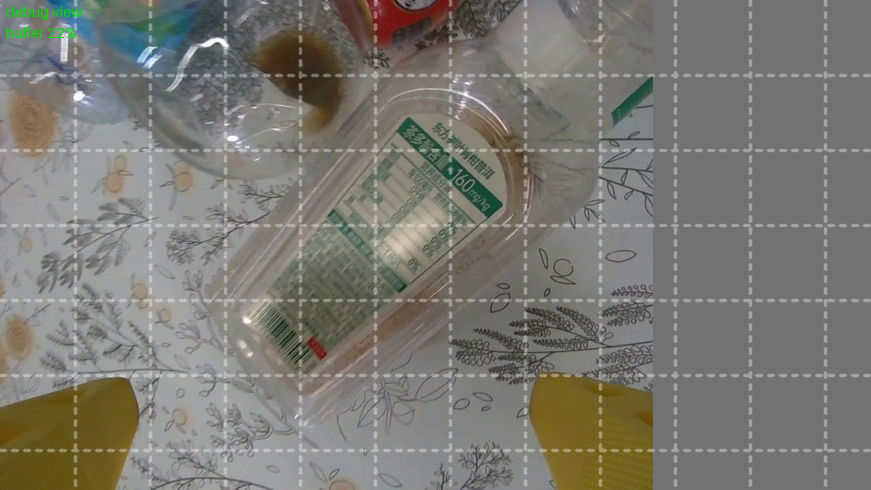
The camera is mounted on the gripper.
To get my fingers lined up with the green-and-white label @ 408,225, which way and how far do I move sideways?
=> Something like 0.7 in to the right.
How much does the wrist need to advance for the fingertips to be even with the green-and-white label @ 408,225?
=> 0.7 in.
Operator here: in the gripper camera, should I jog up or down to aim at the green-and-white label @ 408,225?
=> Up, in the image.
